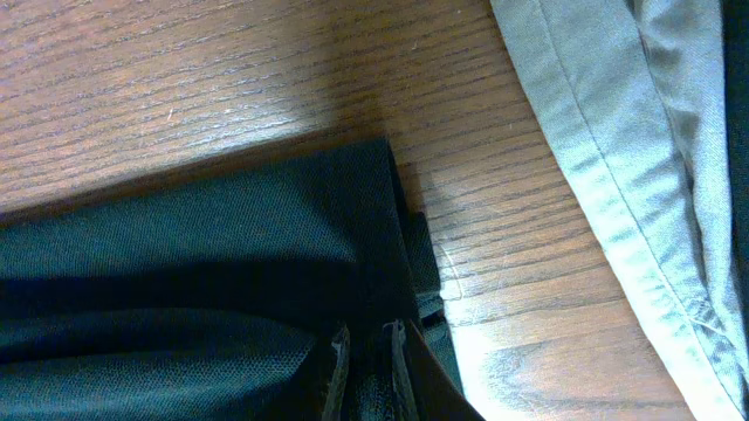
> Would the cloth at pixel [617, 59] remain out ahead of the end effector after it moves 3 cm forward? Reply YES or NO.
YES
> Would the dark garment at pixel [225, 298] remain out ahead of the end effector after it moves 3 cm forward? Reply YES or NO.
YES
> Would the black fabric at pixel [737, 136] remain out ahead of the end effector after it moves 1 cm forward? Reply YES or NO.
YES
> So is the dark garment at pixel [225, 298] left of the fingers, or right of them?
left
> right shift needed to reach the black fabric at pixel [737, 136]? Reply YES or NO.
YES
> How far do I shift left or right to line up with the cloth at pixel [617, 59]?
7.2 cm to the right
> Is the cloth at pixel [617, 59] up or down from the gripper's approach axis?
up
